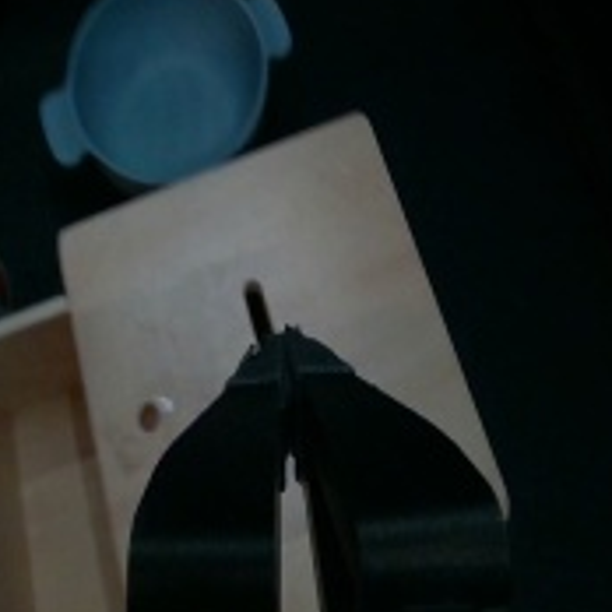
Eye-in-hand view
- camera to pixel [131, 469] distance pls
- 23.7 cm
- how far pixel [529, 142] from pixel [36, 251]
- 38.0 cm
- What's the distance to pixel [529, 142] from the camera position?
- 45.2 cm
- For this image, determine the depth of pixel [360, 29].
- 47.4 cm
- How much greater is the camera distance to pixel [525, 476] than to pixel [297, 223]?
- 8.4 cm
